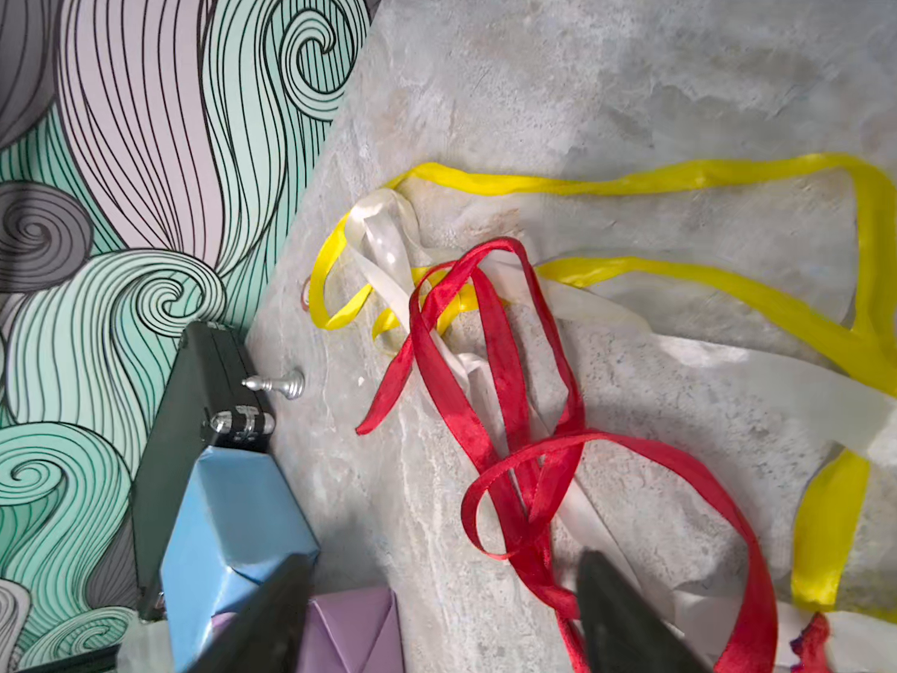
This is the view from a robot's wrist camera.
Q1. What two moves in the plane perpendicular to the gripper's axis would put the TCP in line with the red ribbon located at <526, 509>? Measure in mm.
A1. 52 millimetres right, 97 millimetres down

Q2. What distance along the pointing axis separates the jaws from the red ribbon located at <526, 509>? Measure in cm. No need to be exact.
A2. 11 centimetres

